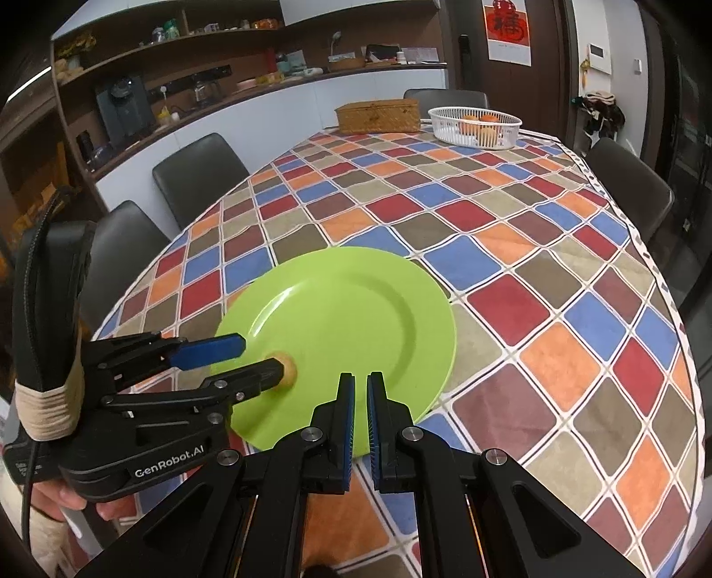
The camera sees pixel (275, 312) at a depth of 27 cm.
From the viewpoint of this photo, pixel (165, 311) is 32 cm away.
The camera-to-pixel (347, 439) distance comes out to 9 cm.
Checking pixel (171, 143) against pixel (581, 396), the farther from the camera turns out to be pixel (171, 143).
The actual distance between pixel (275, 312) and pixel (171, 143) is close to 105 cm.
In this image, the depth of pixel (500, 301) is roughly 25 cm.
